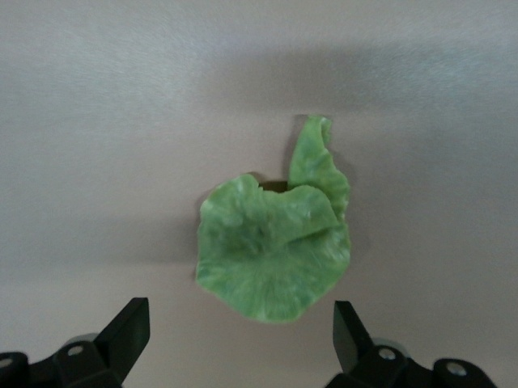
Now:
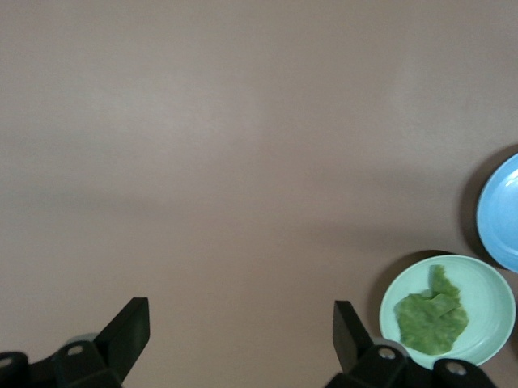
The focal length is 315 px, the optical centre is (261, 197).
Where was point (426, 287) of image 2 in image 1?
out of view
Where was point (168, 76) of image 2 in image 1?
[73, 25]
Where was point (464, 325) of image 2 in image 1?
out of view
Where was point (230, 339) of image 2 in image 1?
out of view
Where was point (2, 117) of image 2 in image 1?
out of view
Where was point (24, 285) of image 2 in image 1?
out of view
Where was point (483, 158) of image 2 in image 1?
out of view
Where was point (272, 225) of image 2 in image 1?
hidden
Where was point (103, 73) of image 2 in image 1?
out of view
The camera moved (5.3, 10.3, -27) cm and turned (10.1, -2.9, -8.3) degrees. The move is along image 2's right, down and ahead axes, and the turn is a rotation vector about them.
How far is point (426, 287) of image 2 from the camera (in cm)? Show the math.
Match in image 1: out of view, so can't triangulate
Depth by eye ≈ 49.5 cm
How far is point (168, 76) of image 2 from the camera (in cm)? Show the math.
Match in image 1: (73, 25)
Lens distortion: small
Without the rotation = (73, 25) rotated by (-10.1, 2.9, 8.3) degrees = (128, 74)
Disparity in x = 128 - 168 = -40 px
Pixels from centre = 128 - 261 = -133 px
Depth = (focal length * move right - pixels from centre * move ahead) / disparity = (315 * 5.3 - (-133) * (-27)) / (-40) = (1669.5 - 3591) / (-40) = -1921.5 / (-40) = 48.0 cm
